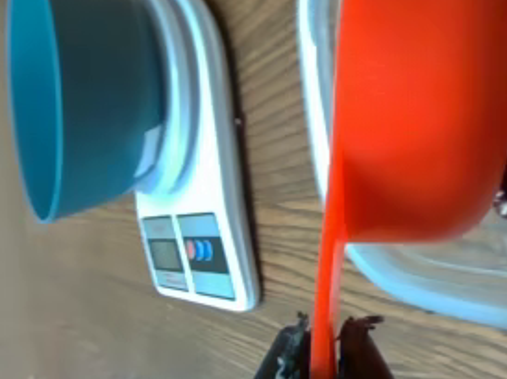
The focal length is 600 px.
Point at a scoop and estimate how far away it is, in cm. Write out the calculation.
Pixel: (428, 4)
Edge pixels: (330, 179), (492, 194)
Size in pixels = sqrt((492 - 330)**2 + (194 - 179)**2) = 163 px
Physical size ~ 2.7 cm
Distance = focal length * physical size / size in pixels = 600 * 2.7 / 163 = 9.9 cm
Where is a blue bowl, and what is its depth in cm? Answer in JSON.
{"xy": [82, 48], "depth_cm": 31.8}
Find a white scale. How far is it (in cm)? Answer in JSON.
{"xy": [189, 196], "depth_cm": 38.6}
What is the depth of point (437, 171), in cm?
9.4
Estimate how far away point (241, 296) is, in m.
0.355
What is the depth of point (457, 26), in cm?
9.3
